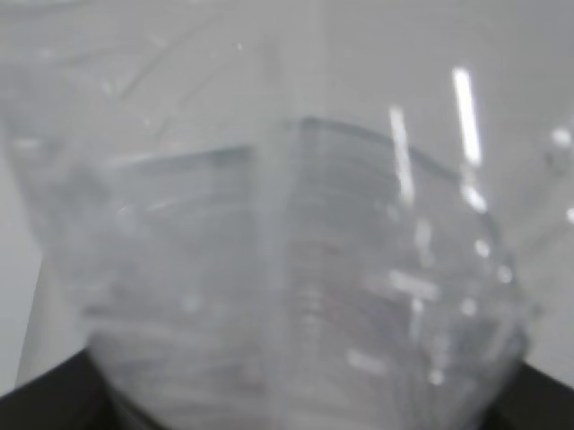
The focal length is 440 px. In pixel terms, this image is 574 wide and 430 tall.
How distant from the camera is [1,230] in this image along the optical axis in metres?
0.386

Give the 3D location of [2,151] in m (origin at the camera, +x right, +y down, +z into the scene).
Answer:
(-0.250, -0.041, 0.387)

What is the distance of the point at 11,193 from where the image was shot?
398 mm

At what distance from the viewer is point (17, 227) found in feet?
1.334

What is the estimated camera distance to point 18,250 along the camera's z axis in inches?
16.08

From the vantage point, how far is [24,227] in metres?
0.417

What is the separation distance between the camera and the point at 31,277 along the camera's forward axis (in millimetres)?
429

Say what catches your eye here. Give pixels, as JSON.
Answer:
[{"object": "bottle", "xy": [287, 252]}]

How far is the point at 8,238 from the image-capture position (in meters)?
0.395

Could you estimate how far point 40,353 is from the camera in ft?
1.408
